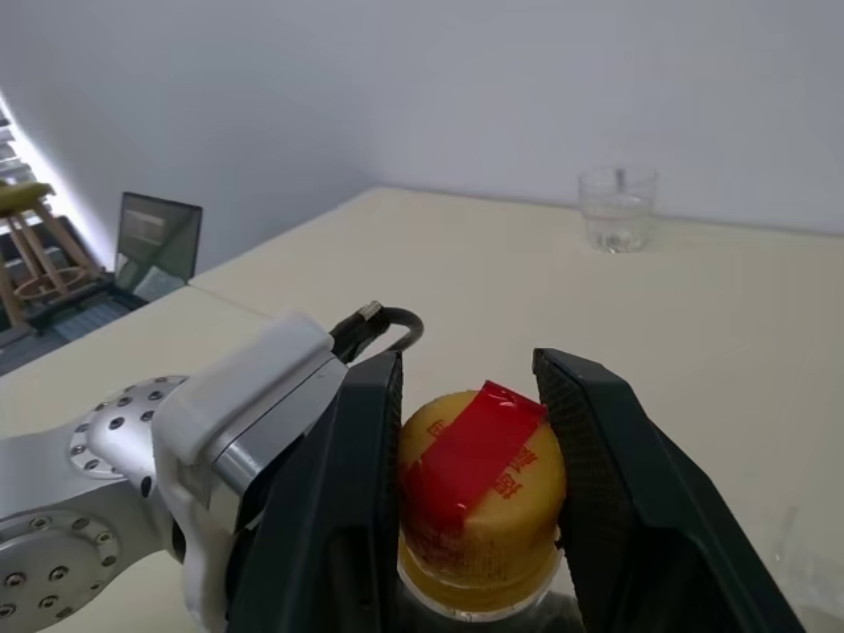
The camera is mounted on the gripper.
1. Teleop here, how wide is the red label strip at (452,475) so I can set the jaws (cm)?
1 cm
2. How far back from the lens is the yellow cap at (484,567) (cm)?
8 cm
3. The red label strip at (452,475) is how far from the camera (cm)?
8 cm
